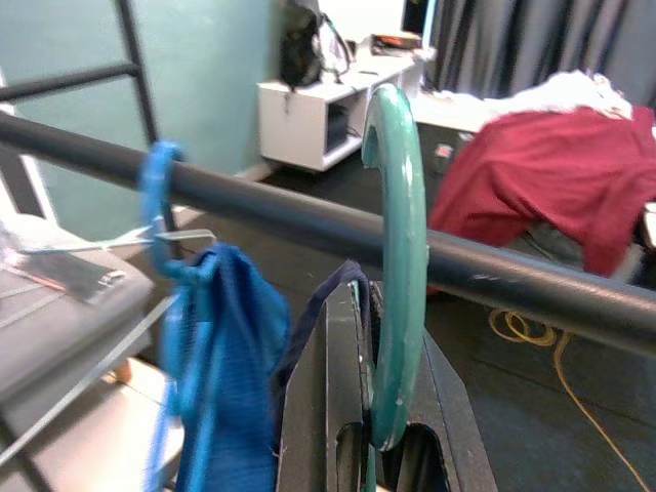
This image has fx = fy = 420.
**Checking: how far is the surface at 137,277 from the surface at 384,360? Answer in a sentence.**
It's about 41.1 in.

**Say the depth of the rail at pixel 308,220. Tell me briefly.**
Roughly 6.1 in.

